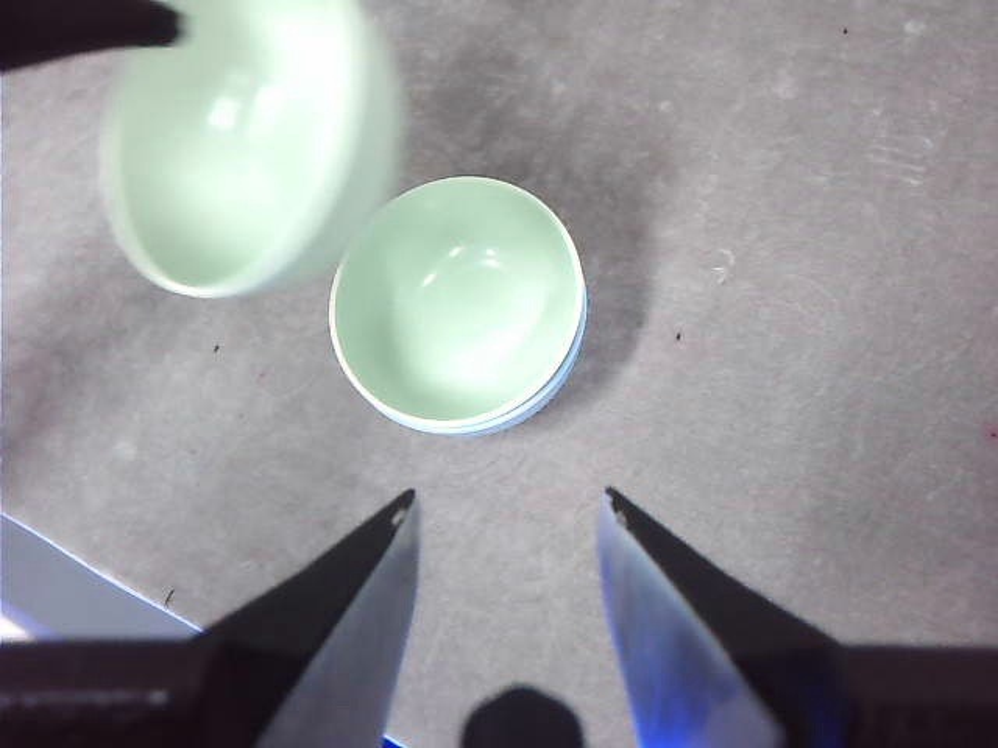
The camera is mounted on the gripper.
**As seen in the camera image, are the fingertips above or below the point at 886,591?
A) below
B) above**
B

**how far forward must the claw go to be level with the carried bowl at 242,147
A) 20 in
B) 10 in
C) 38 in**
B

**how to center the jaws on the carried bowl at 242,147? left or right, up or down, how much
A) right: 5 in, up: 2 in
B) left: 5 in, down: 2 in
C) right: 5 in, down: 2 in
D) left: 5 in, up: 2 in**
D

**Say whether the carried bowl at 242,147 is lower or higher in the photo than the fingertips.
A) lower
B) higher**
B

